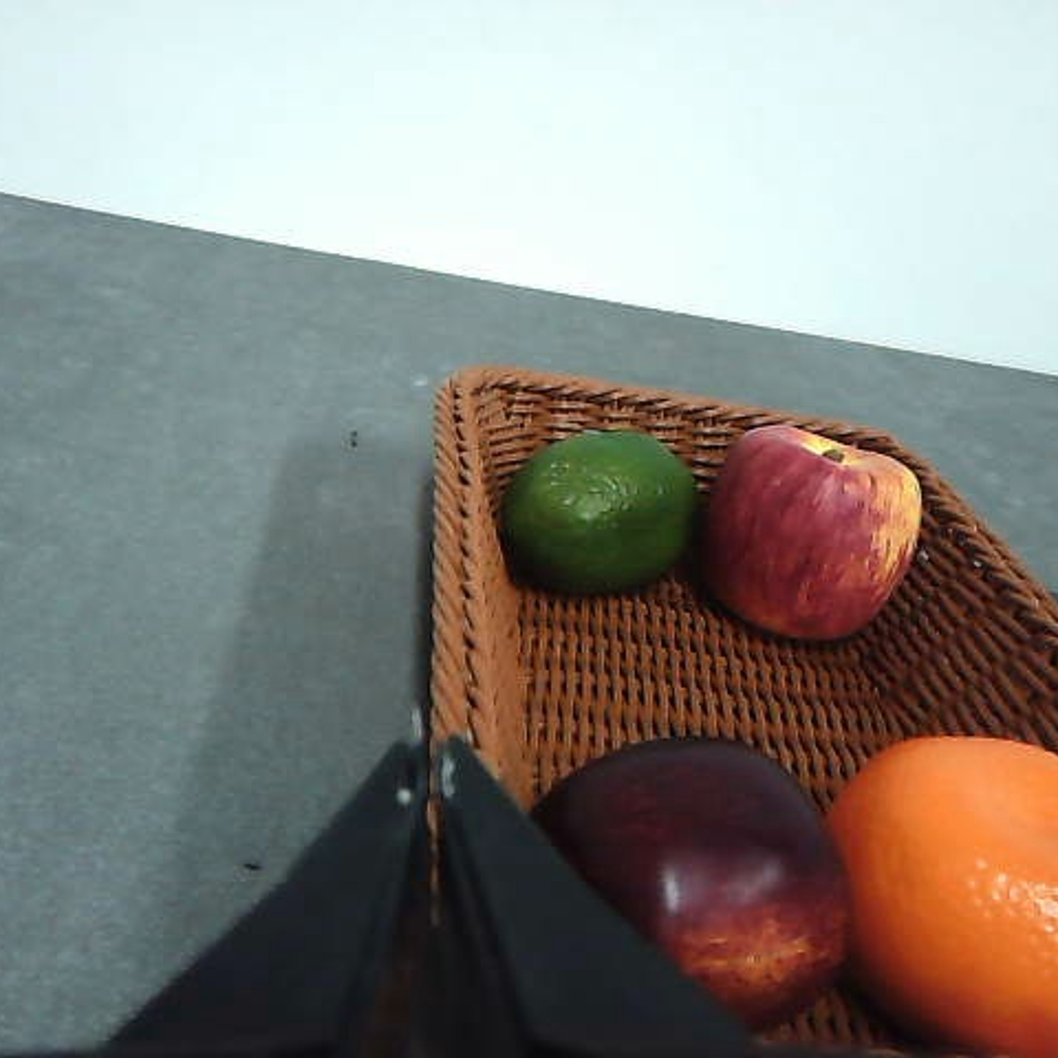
Looking at the picture, what's the actual width of the green fruit? No need to be exact.
7cm.

Distance between the orange seen at (975, 843) and the green fruit seen at (598, 508) please
No need to be exact.
16cm.

Tell me how far it is between the red-yellow apple seen at (814, 516) and the basket seen at (549, 682). No need to be exact.
10cm.

Ranking the red-yellow apple seen at (814, 516) and the orange seen at (975, 843) by distance from the camera, which comes out farther?
The red-yellow apple.

Give me the range from the camera to the green fruit. No need to be exact.
34cm.

